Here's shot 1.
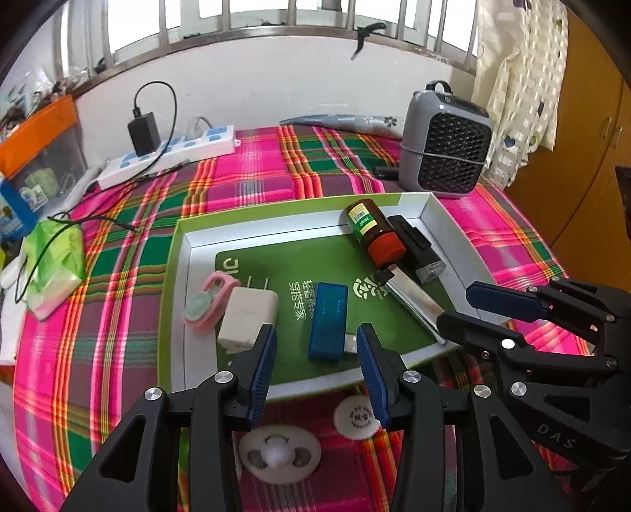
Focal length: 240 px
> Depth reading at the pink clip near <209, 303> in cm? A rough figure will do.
15 centimetres
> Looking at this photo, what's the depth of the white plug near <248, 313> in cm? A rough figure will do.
15 centimetres
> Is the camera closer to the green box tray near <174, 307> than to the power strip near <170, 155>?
yep
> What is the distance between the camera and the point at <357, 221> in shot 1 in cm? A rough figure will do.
19 centimetres
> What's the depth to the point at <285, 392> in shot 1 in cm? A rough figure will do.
14 centimetres
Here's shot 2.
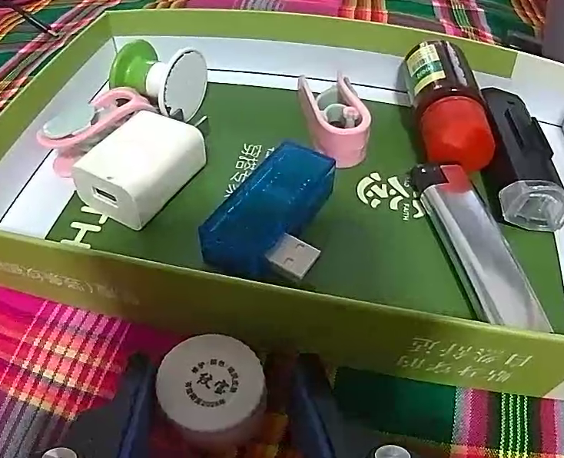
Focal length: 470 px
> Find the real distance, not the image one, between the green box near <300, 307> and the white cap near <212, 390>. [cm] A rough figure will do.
3 centimetres
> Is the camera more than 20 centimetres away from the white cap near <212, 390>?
nope
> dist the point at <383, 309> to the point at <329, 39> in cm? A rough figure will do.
15 centimetres
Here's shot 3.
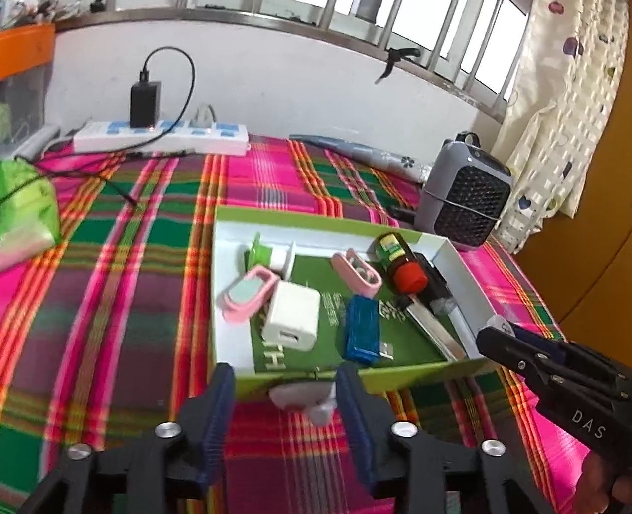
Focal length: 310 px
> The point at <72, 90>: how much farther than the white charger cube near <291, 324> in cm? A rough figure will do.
20 centimetres
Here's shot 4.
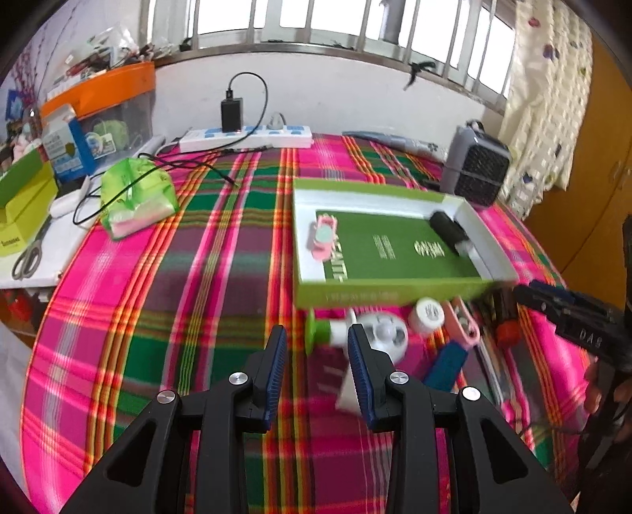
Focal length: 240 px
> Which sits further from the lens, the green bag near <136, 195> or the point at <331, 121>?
the point at <331, 121>
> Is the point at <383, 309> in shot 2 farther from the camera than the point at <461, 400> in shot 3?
nope
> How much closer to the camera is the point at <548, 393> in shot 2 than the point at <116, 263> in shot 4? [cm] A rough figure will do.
7 centimetres
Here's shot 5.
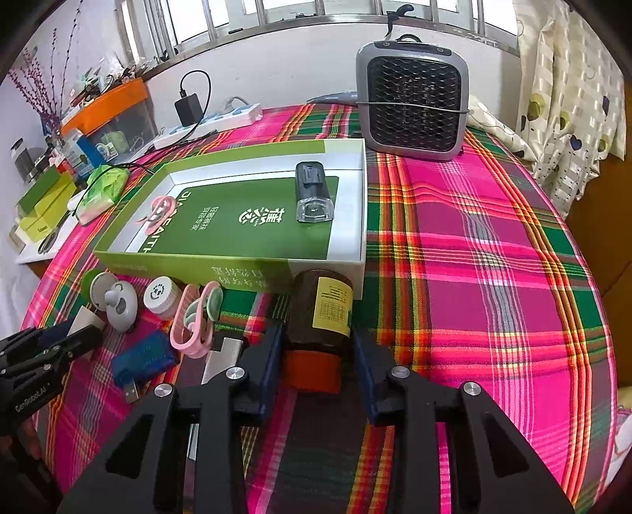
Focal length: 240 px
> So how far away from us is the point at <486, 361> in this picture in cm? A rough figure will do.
10 centimetres
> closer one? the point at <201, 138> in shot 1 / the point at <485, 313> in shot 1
the point at <485, 313> in shot 1
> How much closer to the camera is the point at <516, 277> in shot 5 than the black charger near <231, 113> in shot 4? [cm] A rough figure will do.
23 centimetres
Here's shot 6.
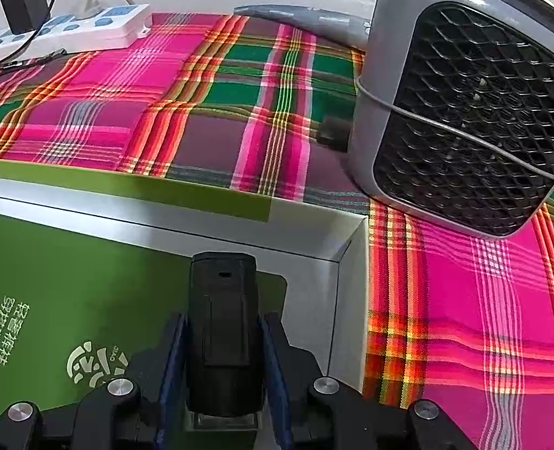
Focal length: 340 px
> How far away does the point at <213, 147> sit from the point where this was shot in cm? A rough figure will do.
18 centimetres
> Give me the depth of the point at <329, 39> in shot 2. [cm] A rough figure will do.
21 centimetres
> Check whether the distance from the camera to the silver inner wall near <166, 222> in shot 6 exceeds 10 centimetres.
yep
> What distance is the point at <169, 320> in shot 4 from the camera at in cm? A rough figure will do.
17 centimetres
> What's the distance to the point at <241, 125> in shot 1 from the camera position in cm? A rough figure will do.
48 centimetres
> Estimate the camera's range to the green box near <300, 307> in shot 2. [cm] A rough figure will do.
11 centimetres
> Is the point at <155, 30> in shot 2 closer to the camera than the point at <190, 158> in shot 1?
yep
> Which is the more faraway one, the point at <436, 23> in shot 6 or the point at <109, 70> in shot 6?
the point at <109, 70> in shot 6
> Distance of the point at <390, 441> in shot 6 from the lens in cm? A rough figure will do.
6 centimetres
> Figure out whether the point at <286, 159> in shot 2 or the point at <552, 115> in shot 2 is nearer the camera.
the point at <286, 159> in shot 2
